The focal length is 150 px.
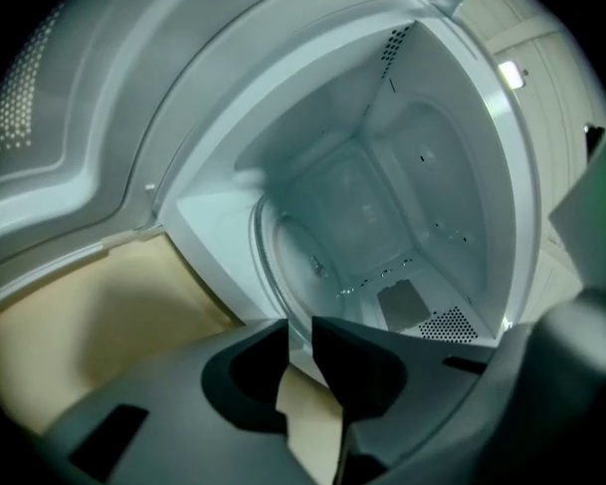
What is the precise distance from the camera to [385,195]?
0.945ft

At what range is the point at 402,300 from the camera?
0.221 m

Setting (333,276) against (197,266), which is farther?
(333,276)

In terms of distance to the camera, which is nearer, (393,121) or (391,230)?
(393,121)

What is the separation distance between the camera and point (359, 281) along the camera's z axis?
0.328m

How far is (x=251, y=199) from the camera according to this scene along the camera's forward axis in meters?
0.160

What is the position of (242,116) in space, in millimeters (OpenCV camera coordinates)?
(-31, -64, 60)

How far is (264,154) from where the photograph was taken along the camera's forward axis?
0.133 m

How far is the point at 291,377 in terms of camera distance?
12.8 centimetres

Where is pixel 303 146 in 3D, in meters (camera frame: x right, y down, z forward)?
(0.000, -0.142, 0.202)

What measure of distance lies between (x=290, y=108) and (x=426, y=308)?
289 mm

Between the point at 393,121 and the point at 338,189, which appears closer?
the point at 393,121

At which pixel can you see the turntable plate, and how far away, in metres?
[282,252], 0.165 metres

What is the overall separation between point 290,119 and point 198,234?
0.109 meters

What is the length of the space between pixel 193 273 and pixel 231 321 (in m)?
0.053

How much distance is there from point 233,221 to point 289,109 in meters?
0.097

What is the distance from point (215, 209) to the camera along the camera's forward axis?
109 mm

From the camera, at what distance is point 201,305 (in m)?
0.104
